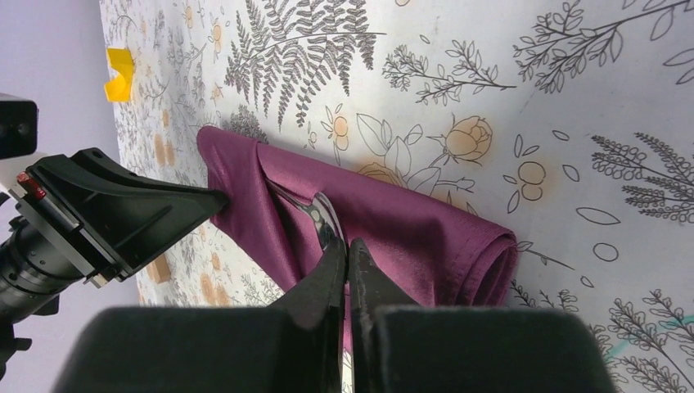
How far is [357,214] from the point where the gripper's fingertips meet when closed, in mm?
22

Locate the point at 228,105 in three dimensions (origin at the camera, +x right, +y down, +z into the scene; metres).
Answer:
(-0.094, -0.074, 0.272)

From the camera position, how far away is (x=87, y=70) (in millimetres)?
589

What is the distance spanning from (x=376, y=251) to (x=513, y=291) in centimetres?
5.9

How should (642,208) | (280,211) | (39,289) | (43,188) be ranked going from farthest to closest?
(39,289) > (43,188) > (280,211) > (642,208)

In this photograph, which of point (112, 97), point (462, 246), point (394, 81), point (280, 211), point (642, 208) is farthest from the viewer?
point (112, 97)

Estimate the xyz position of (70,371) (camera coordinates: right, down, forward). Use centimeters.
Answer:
(-2.5, 1.5, 3.1)

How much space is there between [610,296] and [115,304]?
2.886 feet

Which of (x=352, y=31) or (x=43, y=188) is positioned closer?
(x=352, y=31)

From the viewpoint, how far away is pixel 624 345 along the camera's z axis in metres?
0.11

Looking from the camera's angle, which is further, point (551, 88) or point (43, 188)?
point (43, 188)

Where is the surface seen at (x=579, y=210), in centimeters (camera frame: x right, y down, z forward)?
(7.2, 0.3, 11.0)

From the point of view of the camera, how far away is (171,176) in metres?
0.41

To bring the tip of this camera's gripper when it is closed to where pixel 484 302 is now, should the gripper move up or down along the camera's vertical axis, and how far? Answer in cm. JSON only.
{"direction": "down", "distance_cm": 1.9}

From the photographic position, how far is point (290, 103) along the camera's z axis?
0.21 m

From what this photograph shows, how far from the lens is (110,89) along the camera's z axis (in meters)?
0.48

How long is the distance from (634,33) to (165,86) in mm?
397

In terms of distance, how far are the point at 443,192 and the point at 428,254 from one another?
26 mm

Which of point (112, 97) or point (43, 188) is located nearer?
point (43, 188)

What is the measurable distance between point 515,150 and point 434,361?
10.7 cm

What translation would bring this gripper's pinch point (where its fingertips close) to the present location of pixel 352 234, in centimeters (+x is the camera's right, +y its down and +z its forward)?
(0.2, -0.2, 2.2)

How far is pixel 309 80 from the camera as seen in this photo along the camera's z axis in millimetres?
196

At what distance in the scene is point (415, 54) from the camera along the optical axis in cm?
14.3

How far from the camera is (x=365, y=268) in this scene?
10.5cm

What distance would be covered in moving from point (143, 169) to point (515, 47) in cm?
52.1

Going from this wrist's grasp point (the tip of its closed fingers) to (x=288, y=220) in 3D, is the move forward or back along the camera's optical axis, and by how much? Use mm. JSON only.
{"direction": "forward", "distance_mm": 64}

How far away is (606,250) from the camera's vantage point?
10.6 centimetres
